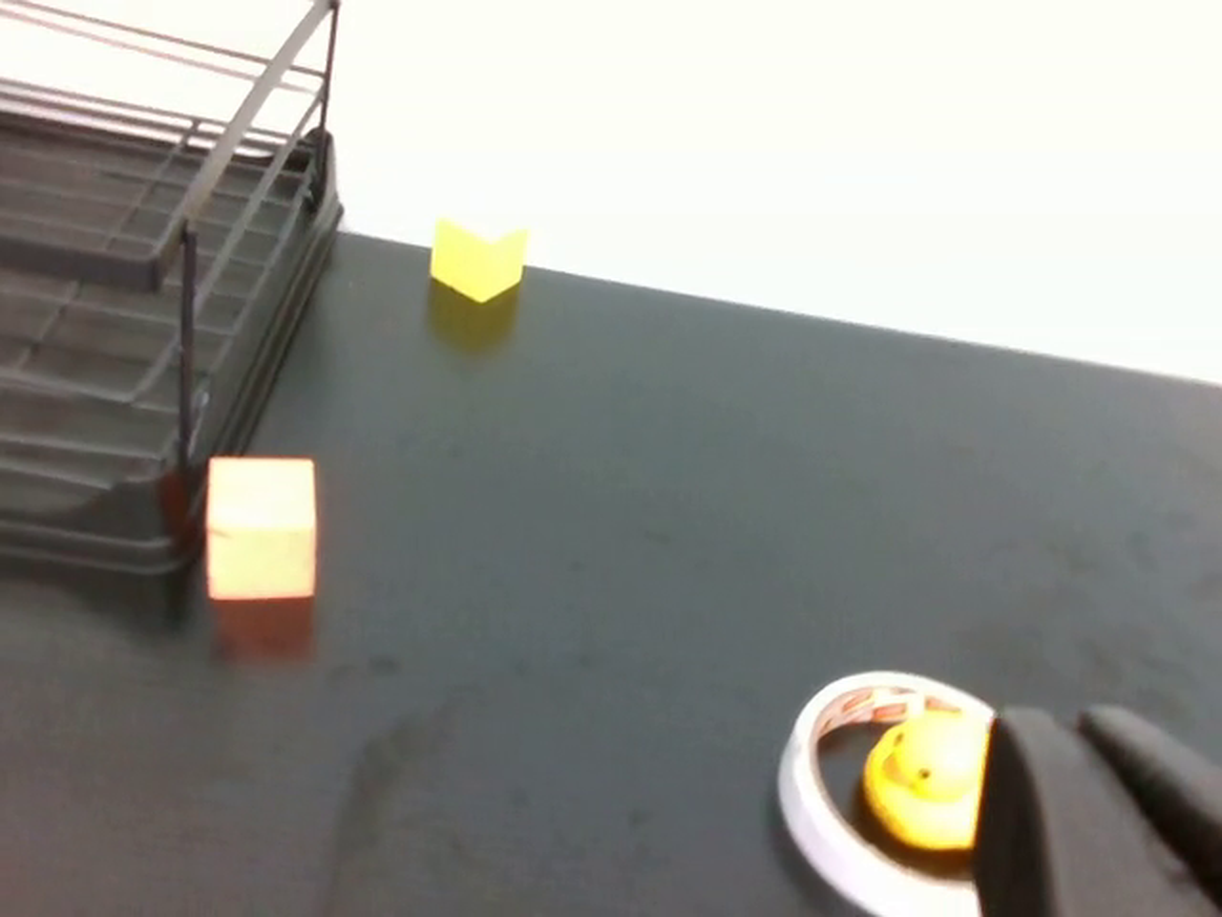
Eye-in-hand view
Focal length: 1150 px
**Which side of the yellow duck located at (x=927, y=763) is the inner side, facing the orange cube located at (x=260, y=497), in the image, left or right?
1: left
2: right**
1

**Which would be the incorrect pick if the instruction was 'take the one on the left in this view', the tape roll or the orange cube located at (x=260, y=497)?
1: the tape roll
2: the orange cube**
1

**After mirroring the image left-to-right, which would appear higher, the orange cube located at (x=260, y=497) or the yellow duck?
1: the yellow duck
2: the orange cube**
2

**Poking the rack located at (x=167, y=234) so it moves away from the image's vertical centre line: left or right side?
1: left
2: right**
2

